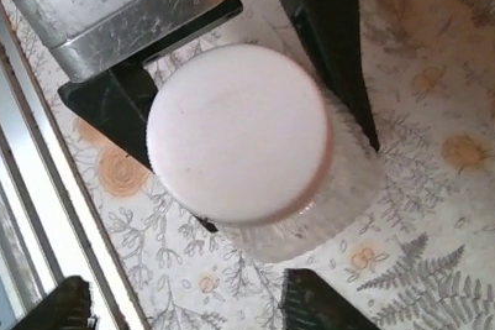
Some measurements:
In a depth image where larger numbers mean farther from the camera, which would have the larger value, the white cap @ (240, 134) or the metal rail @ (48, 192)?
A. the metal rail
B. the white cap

A.

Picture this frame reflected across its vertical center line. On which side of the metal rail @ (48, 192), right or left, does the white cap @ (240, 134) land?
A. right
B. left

B.

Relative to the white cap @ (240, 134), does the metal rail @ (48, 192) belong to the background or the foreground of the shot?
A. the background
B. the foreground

A.

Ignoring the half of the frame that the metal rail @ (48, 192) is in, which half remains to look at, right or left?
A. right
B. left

A.

